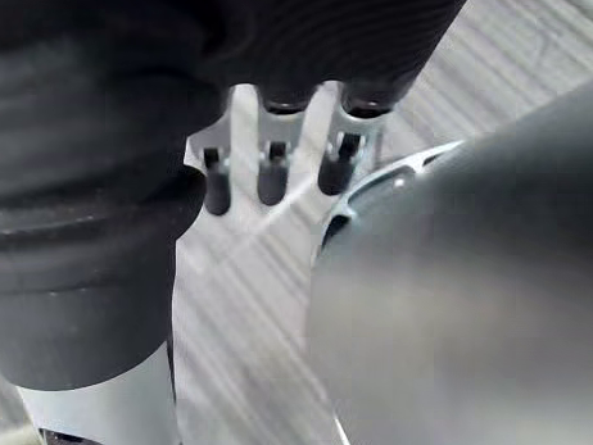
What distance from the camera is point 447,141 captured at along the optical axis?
1.966ft

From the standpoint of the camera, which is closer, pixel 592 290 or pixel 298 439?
pixel 592 290

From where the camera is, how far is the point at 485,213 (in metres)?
0.130

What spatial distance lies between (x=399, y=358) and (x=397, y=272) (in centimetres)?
3.2

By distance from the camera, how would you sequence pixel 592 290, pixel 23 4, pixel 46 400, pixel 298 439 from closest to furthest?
1. pixel 23 4
2. pixel 46 400
3. pixel 592 290
4. pixel 298 439

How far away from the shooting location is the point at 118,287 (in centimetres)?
5.7

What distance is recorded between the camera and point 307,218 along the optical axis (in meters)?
0.618

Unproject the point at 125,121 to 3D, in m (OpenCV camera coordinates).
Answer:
(-0.022, -0.013, 0.048)

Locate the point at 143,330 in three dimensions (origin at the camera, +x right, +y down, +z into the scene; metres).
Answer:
(-0.027, 0.019, 0.064)

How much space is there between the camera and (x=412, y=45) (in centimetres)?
8.6

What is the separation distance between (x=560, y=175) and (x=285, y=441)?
1.901 feet

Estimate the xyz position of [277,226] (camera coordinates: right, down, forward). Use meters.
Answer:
(-0.031, 0.007, 0.626)

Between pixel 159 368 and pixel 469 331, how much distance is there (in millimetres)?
88

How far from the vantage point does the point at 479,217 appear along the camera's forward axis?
131mm

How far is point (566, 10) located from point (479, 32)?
0.113 meters

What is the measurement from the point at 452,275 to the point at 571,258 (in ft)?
0.111

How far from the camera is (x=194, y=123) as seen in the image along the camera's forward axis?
0.060 m

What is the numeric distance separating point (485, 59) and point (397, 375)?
1.952ft

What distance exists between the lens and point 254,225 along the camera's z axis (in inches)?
25.00

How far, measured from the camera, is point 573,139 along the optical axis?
13.2 centimetres

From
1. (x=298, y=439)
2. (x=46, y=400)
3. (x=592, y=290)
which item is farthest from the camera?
(x=298, y=439)

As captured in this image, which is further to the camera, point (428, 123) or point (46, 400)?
point (428, 123)

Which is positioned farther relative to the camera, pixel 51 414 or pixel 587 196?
pixel 587 196
